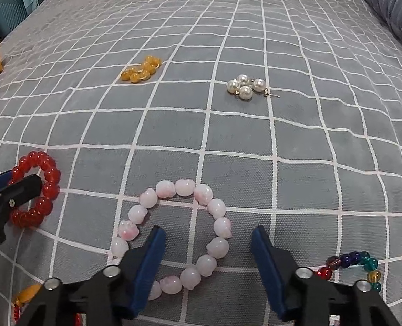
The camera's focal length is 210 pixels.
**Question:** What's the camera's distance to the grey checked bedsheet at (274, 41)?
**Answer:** Approximately 229mm.

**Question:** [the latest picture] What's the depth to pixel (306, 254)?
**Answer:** Estimated at 110mm.

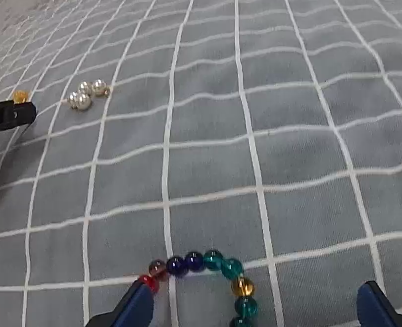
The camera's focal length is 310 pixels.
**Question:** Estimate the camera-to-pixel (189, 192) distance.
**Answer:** That's 160mm.

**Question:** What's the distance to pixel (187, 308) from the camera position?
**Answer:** Maybe 130mm.

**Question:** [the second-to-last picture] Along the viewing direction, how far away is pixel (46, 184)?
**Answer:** About 136mm from the camera.

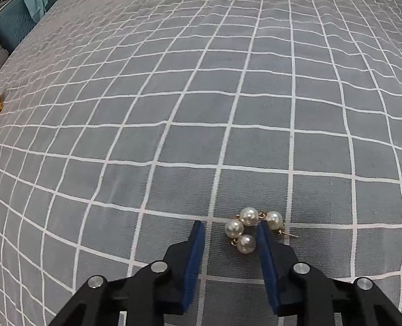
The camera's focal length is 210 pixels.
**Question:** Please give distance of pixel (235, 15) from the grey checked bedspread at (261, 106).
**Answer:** About 201mm apart.

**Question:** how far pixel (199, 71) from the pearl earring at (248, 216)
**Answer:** Just about 152mm.

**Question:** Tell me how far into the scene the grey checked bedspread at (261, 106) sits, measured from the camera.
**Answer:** That's 168mm.

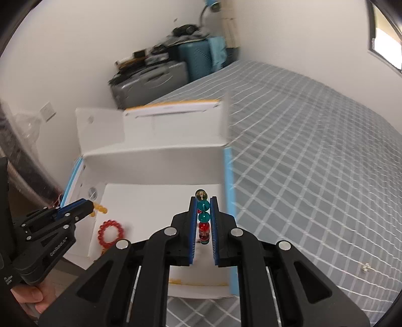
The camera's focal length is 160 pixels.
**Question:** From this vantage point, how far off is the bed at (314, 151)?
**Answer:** I'd say 414mm.

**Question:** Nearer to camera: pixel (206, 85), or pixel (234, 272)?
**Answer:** Pixel (234, 272) is the nearer one.

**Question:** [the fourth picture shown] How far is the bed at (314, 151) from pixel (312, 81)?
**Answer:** Straight line: 656mm.

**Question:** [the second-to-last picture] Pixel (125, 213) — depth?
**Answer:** Maybe 144mm.

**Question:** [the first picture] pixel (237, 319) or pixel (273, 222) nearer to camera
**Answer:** Looks like pixel (237, 319).

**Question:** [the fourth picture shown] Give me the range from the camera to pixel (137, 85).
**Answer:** Approximately 667mm.

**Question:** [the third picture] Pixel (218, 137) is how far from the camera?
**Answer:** About 160mm.

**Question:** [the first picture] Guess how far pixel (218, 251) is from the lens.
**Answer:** Roughly 110mm.

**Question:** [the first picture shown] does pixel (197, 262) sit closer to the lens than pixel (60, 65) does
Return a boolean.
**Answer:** True

